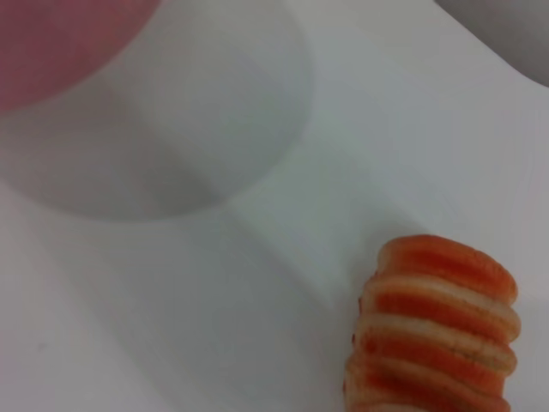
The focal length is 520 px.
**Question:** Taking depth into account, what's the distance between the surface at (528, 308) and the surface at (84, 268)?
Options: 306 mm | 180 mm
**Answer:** 180 mm

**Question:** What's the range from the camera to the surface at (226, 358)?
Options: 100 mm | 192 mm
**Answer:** 192 mm

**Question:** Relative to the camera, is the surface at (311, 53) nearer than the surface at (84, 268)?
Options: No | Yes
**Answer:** No

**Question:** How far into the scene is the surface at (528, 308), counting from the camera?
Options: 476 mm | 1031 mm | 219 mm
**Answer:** 219 mm

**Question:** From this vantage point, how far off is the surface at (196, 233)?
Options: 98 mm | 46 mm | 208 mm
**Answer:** 208 mm

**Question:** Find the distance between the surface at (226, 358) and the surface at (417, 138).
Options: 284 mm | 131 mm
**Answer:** 131 mm

